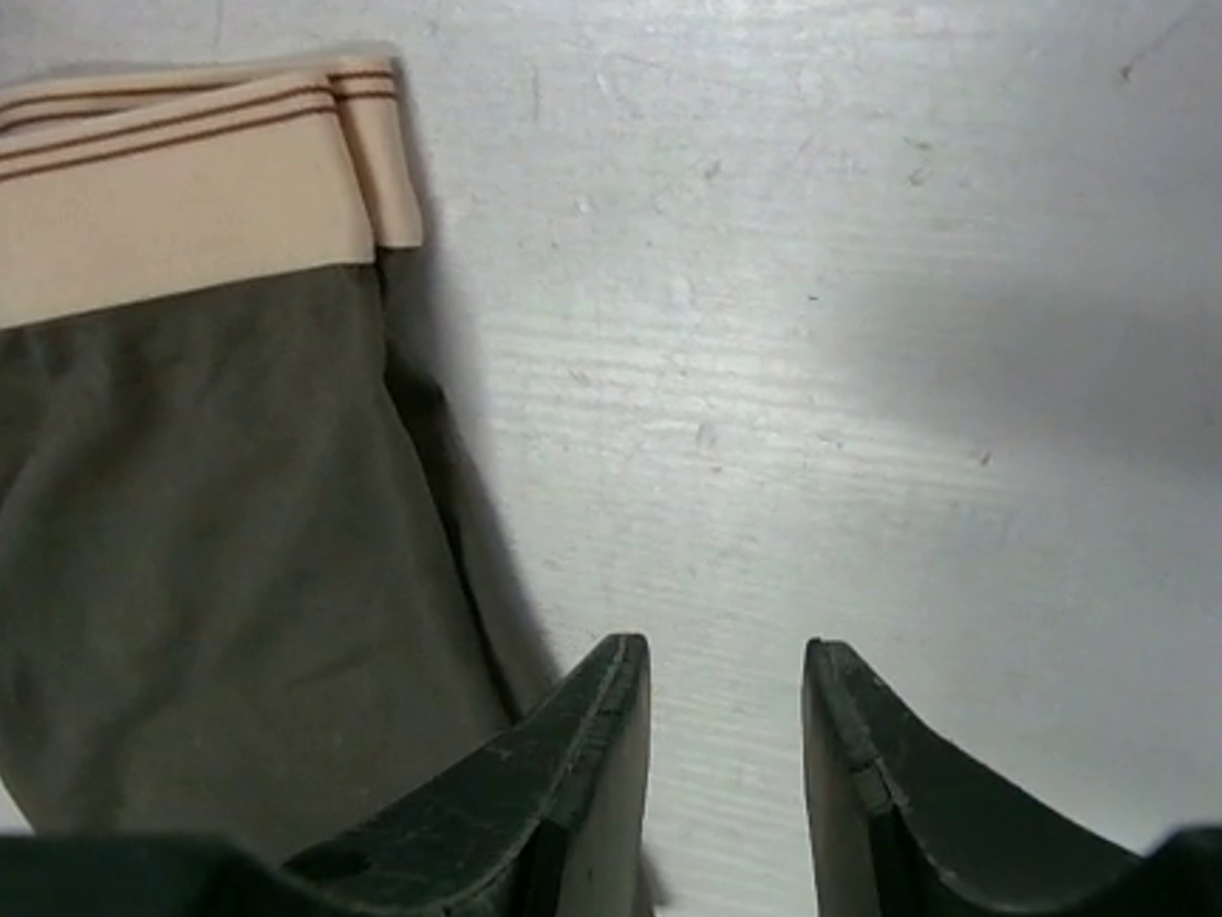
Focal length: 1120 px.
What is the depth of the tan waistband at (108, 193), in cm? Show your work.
Physical span ≈ 4.6 cm
Endpoints: (86, 78), (129, 300)
Span in the image = √((129 - 86)² + (300 - 78)²) = 226 px
Depth = focal length · physical span / span in the image = 1120 · 4.6 / 226 = 22.8 cm
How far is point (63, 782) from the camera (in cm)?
29.0
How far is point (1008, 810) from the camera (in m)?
0.09
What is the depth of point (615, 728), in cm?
10.9
